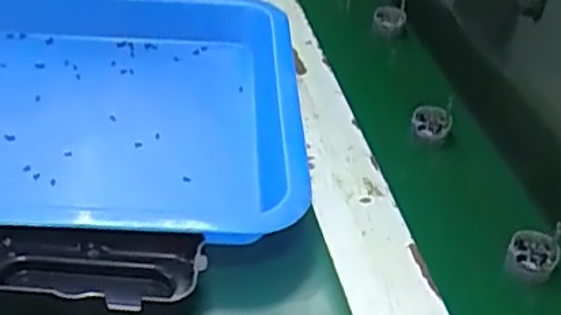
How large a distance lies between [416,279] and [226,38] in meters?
0.256

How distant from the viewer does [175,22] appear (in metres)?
0.573

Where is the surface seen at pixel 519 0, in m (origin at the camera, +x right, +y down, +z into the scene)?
(0.323, -0.212, 1.082)

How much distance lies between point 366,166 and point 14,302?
22.4 centimetres

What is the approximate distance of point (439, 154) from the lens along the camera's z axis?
0.523 m

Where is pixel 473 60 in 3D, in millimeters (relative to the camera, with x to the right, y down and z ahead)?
(265, -133, 1090)

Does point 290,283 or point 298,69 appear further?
point 298,69

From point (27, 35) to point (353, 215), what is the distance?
0.281 m

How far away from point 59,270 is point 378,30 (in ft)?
1.227

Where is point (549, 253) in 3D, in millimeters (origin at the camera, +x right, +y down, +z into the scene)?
(146, 52, 425)

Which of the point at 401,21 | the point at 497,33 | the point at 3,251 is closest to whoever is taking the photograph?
the point at 3,251

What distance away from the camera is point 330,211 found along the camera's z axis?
42.8 cm

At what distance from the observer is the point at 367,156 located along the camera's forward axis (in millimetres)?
478

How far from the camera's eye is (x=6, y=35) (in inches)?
22.01

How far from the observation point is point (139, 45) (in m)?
0.581

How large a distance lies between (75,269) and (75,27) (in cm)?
25.1

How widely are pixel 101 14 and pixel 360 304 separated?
1.053ft

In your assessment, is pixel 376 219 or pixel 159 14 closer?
pixel 376 219

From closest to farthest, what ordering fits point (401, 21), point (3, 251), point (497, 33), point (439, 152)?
point (3, 251)
point (439, 152)
point (401, 21)
point (497, 33)

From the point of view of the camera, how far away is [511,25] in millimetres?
1149

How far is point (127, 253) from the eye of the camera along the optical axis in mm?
372

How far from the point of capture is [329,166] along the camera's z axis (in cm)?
46.6

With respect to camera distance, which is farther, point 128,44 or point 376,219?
point 128,44
